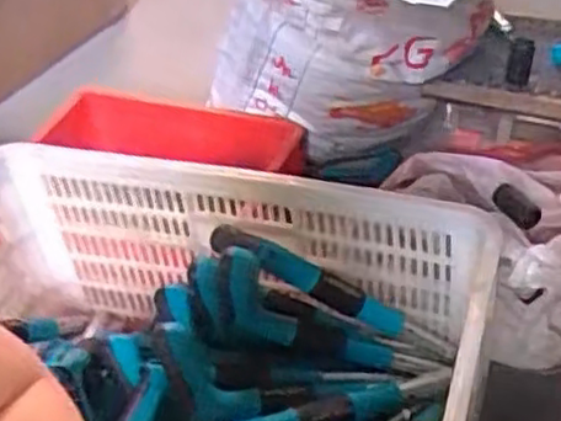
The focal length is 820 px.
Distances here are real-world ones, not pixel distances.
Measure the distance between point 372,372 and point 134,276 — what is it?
352 millimetres

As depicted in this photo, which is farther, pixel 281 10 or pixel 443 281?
pixel 281 10

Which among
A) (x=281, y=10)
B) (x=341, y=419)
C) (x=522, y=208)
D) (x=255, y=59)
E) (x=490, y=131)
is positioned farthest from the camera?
(x=490, y=131)

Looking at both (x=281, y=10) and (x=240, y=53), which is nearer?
(x=281, y=10)

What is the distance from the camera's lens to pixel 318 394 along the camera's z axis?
2.910 ft

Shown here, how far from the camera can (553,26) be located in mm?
1292

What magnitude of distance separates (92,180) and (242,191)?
0.194 meters

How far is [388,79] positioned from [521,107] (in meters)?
0.197

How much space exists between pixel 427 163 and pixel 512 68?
23.2 cm

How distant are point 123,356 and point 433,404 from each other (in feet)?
1.098

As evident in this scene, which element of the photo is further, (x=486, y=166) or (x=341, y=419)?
(x=486, y=166)

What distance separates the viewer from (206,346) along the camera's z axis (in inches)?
37.68

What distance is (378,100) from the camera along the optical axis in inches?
48.09

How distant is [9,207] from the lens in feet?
3.563

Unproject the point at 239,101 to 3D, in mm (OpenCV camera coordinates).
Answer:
(-69, -185, 1402)

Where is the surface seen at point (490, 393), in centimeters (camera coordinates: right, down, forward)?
(24.6, 21.5, 95.0)

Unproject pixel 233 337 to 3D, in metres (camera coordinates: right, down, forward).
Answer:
(-0.052, 0.144, 0.952)

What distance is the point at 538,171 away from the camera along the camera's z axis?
3.597 feet

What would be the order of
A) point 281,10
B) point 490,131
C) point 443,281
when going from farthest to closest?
point 490,131 > point 281,10 > point 443,281

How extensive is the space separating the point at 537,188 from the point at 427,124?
34.9 centimetres

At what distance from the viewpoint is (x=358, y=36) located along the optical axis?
3.604 ft

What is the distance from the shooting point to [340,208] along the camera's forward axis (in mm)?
909

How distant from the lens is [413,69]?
3.774 ft
